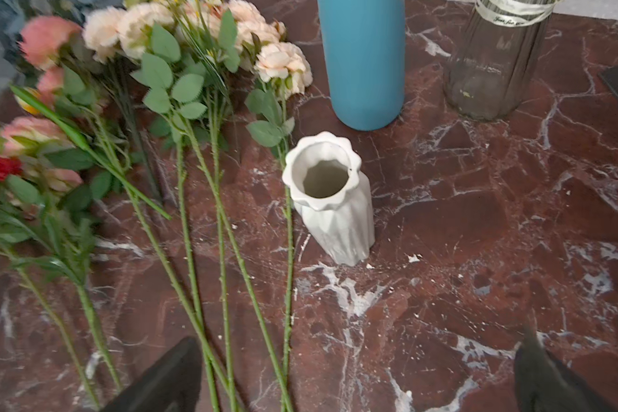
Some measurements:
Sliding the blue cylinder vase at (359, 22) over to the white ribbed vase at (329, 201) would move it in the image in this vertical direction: down.
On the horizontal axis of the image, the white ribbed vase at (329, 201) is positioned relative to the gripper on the left.
